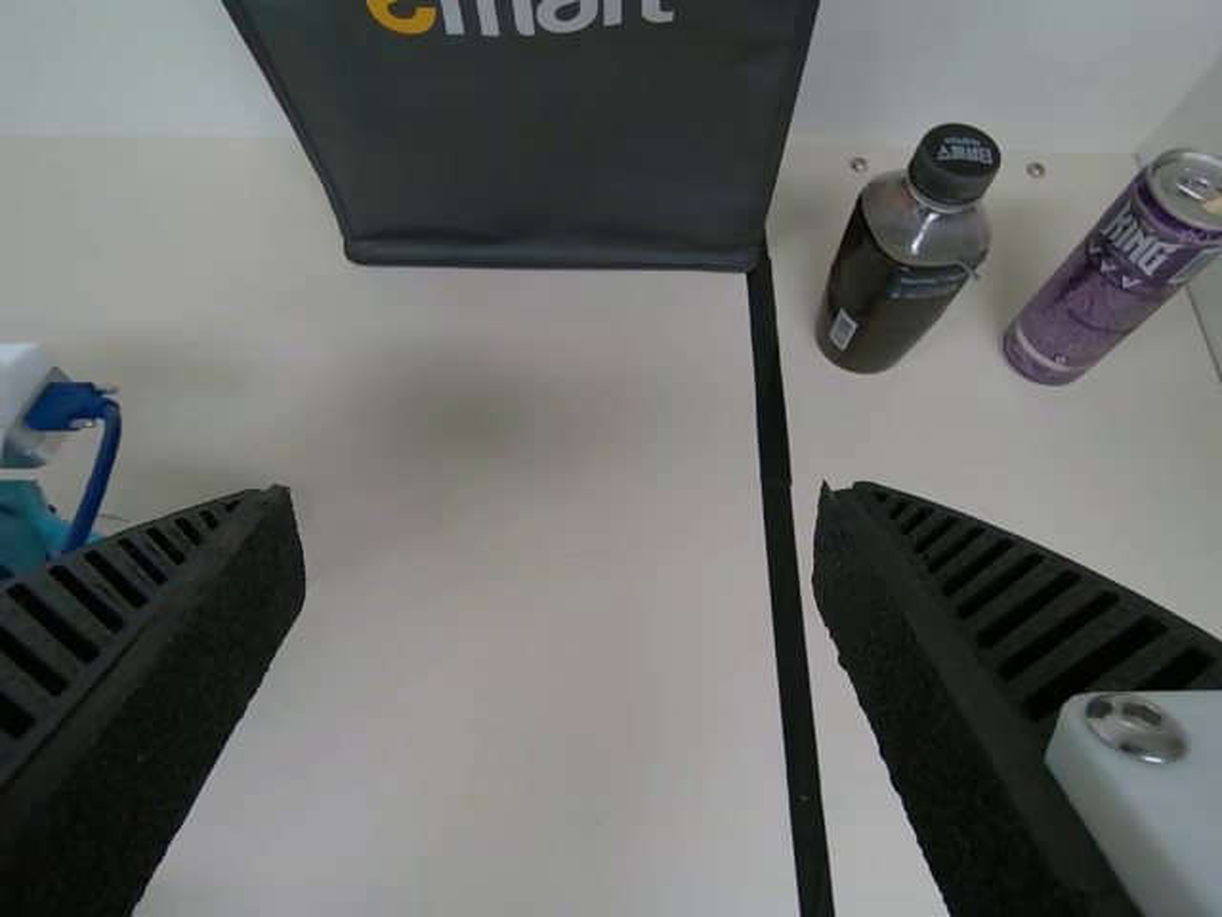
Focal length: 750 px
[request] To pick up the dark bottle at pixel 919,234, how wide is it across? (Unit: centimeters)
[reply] Somewhere near 7.4 cm.
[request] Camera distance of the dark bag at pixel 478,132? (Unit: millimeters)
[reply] I'd say 446 mm.
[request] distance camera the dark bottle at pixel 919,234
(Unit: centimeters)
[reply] That's 39.3 cm.
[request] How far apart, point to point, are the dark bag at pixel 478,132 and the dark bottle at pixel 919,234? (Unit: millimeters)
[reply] My estimate is 259 mm.
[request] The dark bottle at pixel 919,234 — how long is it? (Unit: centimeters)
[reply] I'd guess 16.4 cm.
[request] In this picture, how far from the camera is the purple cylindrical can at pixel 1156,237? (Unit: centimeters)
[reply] The depth is 38.0 cm.
